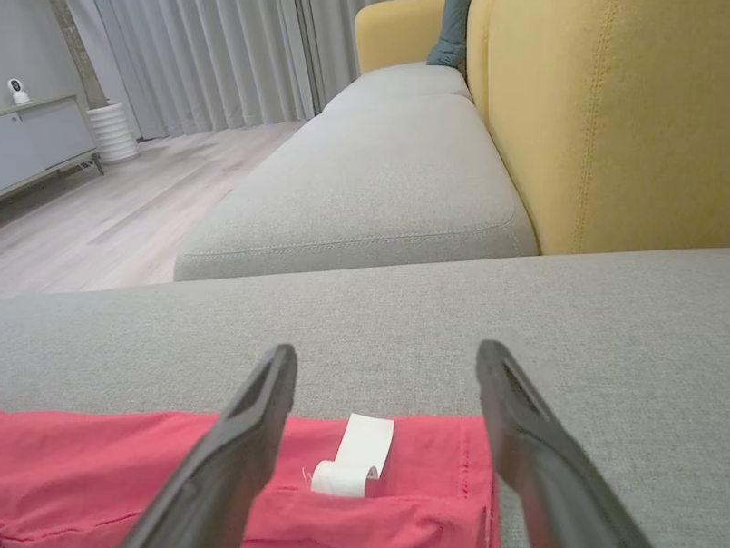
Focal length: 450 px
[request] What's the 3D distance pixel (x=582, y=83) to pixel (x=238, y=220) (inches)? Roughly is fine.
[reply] about 20 inches
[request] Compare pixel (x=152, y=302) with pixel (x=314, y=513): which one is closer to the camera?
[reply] pixel (x=314, y=513)
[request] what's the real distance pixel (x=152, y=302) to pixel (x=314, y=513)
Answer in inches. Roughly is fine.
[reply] about 14 inches
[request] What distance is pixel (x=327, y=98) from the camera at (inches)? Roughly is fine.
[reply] about 147 inches
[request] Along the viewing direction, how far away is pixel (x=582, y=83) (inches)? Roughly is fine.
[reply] about 19 inches
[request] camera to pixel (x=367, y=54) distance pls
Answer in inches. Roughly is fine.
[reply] about 108 inches
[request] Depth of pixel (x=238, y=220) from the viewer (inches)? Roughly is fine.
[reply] about 29 inches
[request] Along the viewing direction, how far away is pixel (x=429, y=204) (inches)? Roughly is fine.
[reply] about 26 inches
